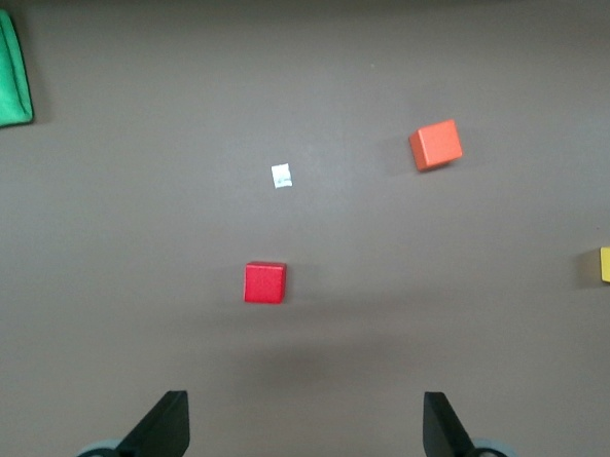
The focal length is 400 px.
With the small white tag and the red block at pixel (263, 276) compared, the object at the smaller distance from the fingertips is the red block.
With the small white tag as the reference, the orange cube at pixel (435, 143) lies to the right in the picture.
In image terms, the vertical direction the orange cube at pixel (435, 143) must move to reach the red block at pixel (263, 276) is down.
